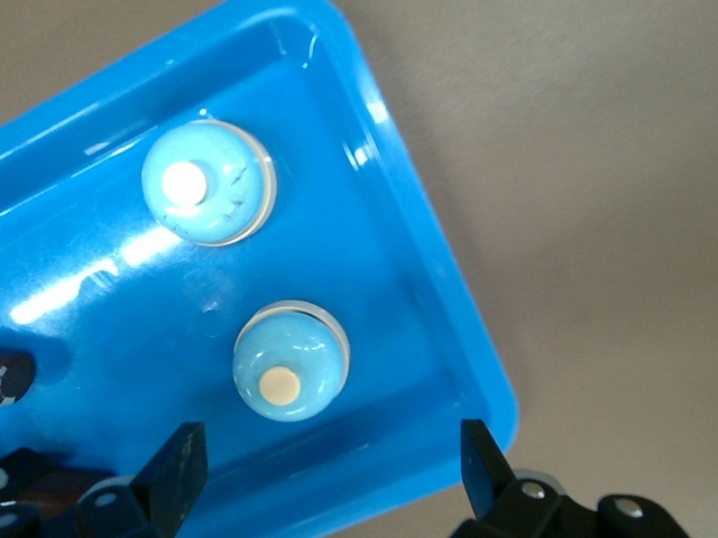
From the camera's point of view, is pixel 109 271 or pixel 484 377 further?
pixel 109 271

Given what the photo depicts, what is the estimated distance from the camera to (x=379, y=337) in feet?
0.818

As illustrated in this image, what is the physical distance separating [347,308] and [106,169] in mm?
153

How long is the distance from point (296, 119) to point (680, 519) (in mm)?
333

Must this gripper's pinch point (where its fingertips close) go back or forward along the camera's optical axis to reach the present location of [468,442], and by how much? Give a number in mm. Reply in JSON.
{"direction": "back", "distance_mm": 28}

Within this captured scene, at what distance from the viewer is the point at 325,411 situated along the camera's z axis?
26.0cm

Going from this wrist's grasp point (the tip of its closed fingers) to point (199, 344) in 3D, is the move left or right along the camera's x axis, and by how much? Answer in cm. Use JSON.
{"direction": "left", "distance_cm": 8.4}

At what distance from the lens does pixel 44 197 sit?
9.43 inches

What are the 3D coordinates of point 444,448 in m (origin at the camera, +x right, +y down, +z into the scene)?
(0.046, 0.098, 0.238)

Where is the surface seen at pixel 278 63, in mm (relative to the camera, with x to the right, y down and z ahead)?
(-43, -107, 222)

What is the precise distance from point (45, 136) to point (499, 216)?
0.754ft

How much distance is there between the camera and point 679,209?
232 mm

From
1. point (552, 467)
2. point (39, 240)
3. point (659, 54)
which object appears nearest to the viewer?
point (659, 54)

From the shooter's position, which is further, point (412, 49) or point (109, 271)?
point (109, 271)

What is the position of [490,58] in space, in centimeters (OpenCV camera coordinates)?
(6.6, -10.9, 22.1)

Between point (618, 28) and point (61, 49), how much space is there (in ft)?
0.945

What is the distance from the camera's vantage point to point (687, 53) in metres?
0.218

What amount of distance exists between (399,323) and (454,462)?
3.13 inches

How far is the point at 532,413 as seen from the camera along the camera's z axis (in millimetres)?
257

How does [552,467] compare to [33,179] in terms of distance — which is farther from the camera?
[552,467]

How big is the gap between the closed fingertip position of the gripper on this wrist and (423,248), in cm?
9.2

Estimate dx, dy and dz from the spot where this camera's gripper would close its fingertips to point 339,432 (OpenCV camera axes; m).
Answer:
(-0.003, 0.038, 0.098)

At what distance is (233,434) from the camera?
0.866 feet

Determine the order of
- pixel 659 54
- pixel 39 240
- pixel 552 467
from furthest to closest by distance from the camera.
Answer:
pixel 552 467, pixel 39 240, pixel 659 54

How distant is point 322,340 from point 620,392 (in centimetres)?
17.9

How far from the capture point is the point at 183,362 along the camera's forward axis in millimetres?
255

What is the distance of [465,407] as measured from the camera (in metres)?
0.244
